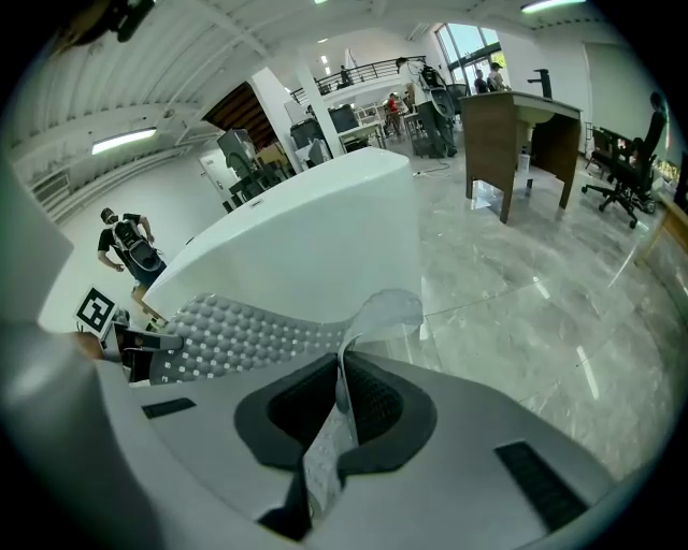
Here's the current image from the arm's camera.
What's the z-distance of the surface at (285, 305) from the camera (centimetres)? Number only.
46.8
Is the surface at (324, 155) farther from the camera than the surface at (458, 301), or is it the other way around?
surface at (324, 155)
Find the distance between the surface at (449, 358) and the camera. In centimetres, please. Number only.
45.1
Which is nearest the camera out of the surface at (227, 207) and the surface at (246, 223)?
surface at (246, 223)
please estimate depth for the surface at (310, 213)
In centimetres, please. Number only.
26.2
Estimate how far the surface at (227, 207) lies from the surface at (458, 301) in the physical scene. In centimetres, please. Number only.
143.4
how far is it the surface at (246, 223) to the surface at (310, 213)
In centimetres, please. Number only.
15.3
